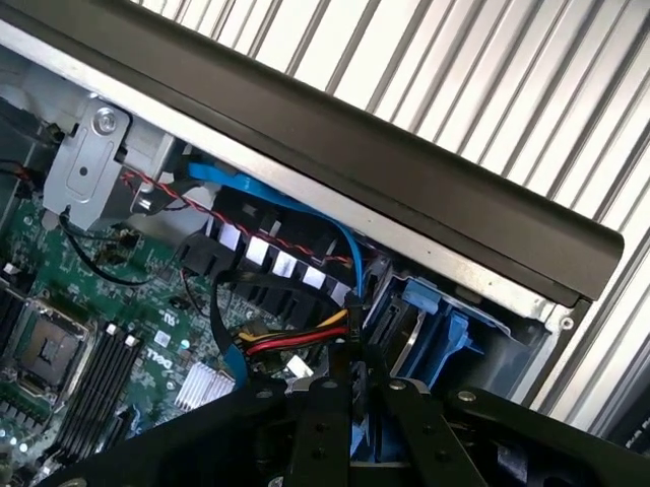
Between the surface at (311, 218) and the surface at (358, 148), the one lying at greater depth is the surface at (311, 218).
The distance from the camera to the surface at (375, 167) is 170 millimeters.
The camera sees the surface at (228, 238) at a depth of 261 millimeters.
